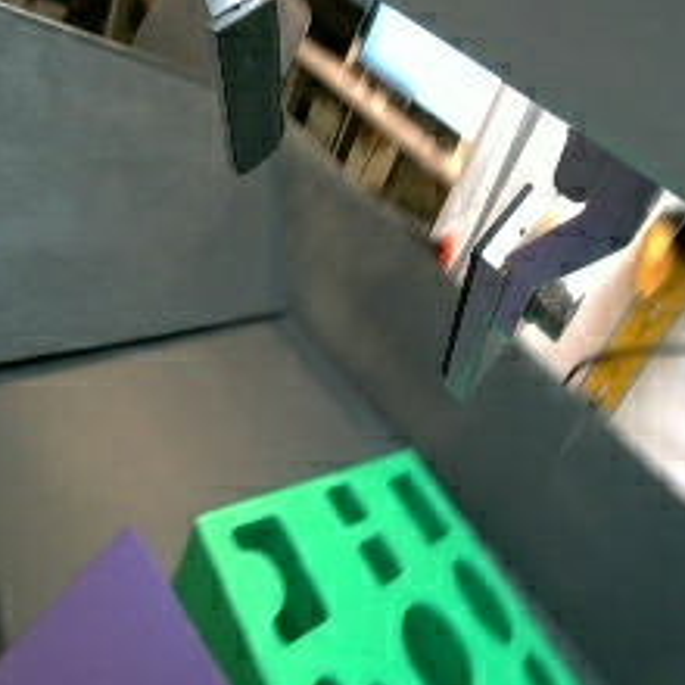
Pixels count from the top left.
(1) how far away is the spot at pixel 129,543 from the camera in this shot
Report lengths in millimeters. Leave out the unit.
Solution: 170
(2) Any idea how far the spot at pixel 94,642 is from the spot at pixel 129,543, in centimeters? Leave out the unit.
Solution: 2.5
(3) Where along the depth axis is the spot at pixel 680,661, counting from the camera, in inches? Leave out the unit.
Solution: 17.3
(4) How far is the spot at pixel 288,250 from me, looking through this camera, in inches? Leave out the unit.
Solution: 24.4
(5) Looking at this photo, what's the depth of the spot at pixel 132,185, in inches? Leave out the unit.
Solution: 17.4
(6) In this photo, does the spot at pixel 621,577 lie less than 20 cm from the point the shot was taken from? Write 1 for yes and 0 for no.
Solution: 0
